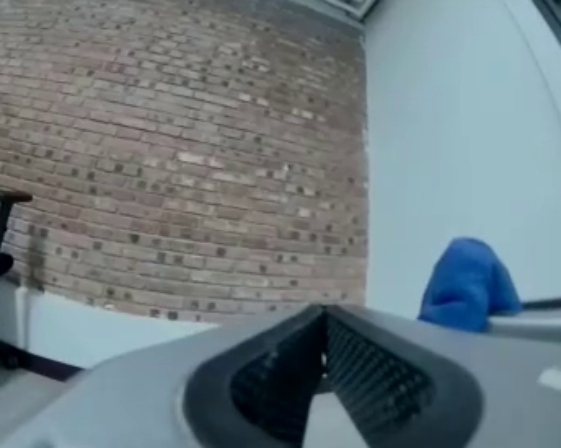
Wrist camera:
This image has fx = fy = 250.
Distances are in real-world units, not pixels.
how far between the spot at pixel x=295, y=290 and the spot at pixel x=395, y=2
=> 1894 millimetres
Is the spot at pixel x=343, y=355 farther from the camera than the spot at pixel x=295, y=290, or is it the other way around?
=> The spot at pixel x=295, y=290
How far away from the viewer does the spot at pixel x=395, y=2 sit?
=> 1121 millimetres
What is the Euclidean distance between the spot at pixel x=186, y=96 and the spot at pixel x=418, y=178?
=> 1158 millimetres
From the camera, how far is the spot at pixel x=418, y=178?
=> 989 millimetres
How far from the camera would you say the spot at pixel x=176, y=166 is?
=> 1026 millimetres
